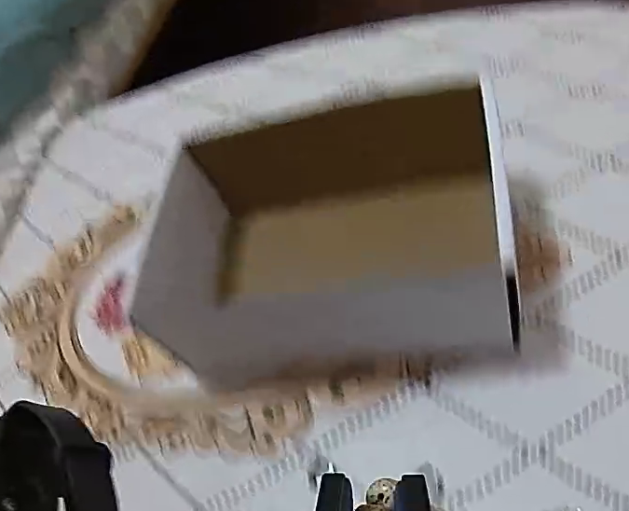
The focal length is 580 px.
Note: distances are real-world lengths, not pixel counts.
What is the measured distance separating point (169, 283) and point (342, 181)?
11.4cm

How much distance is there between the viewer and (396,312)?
0.227 metres

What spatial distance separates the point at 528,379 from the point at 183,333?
0.523 ft

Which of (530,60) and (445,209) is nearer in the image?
(445,209)

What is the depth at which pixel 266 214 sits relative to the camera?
0.347 m

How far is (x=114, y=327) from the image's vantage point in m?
0.344

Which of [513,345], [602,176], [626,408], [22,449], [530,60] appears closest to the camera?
[22,449]

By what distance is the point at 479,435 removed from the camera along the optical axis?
22.8 cm

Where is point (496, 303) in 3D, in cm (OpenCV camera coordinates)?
(7.0, 1.8, 21.5)

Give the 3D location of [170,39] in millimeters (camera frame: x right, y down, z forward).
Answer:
(-422, -635, 1560)

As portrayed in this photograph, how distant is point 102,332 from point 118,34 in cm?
53.5

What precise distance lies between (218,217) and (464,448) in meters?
0.201

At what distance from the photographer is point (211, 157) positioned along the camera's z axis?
0.332 metres

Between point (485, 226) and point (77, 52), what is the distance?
596 mm

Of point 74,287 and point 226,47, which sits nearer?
point 74,287

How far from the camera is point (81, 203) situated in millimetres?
438

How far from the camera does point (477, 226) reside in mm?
289

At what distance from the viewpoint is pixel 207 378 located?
11.63 inches

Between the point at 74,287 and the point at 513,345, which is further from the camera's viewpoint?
the point at 74,287

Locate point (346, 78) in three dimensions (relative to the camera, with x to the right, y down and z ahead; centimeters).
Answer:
(2.1, -12.9, 40.6)

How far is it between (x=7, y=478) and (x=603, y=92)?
0.365 m

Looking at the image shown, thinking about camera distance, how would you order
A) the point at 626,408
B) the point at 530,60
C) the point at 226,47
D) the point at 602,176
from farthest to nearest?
the point at 226,47
the point at 530,60
the point at 602,176
the point at 626,408

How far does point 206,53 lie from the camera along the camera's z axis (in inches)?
56.10
